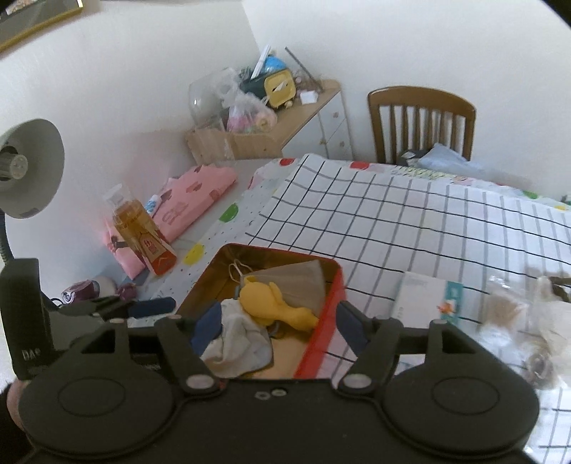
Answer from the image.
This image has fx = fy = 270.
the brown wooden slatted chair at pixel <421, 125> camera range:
35.8 in
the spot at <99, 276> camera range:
20.5 in
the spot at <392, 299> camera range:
12.5 in
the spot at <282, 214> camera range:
19.6 in
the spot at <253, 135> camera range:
26.5 in
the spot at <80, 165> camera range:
21.0 in
